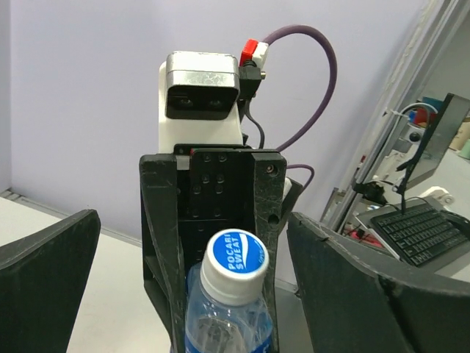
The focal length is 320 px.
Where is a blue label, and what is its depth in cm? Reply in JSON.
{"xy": [238, 250], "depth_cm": 14.8}
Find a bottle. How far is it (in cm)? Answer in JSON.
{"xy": [227, 316], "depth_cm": 14.8}
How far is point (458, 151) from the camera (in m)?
3.10
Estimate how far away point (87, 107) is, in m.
0.93
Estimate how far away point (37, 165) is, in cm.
104.8
